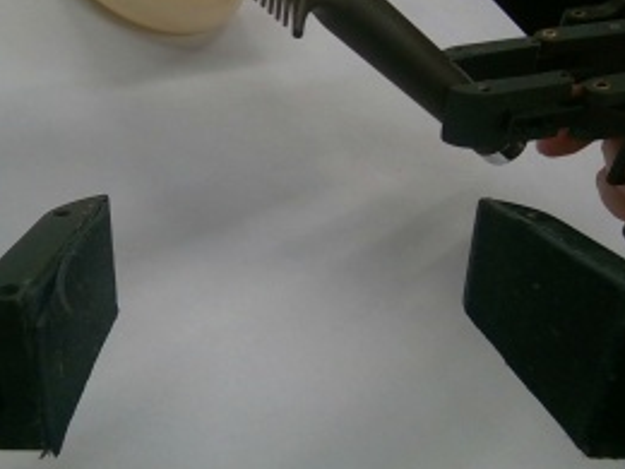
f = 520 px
### Which of the two, the surface at (417, 357) or the surface at (606, 436), is further from the camera?
surface at (417, 357)

### Please tell me the depth of the surface at (212, 378) as seen from the camera. I need it in centimetres.
18.0

### Work out how far the surface at (126, 10) is from the camera's viewpoint. I need it in centimetres.
22.9

